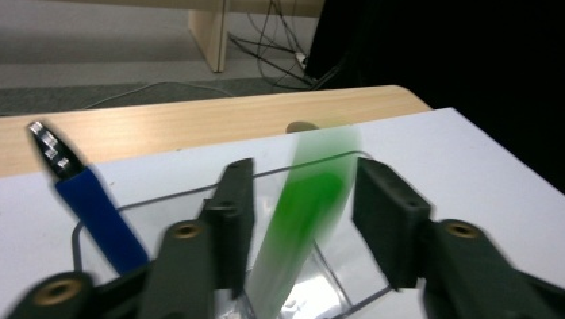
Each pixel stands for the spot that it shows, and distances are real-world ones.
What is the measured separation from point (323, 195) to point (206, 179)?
0.569 ft

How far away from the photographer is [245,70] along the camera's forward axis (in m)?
1.76

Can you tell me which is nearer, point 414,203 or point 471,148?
point 414,203

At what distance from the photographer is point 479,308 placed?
0.05 meters

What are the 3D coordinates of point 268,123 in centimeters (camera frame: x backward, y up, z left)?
(-35.2, 4.3, 1.7)

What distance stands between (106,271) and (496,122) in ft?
2.82

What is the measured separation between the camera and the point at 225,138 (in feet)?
1.04

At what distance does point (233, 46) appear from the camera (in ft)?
6.37

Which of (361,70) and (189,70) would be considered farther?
(189,70)

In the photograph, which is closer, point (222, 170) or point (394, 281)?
point (394, 281)

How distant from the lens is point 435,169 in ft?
1.07

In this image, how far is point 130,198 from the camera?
21.7 centimetres

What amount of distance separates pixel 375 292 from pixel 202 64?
171.4 centimetres

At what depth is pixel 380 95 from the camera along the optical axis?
466 millimetres

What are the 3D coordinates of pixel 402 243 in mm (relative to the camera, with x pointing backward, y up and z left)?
(-73, -21, -30)

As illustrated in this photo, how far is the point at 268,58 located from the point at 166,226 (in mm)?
1880

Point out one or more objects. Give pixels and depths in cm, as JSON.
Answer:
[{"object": "green marker", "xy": [302, 222], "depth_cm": 9.2}, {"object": "blue pen", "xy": [92, 204], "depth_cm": 8.3}]

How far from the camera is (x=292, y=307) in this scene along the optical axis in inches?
7.35
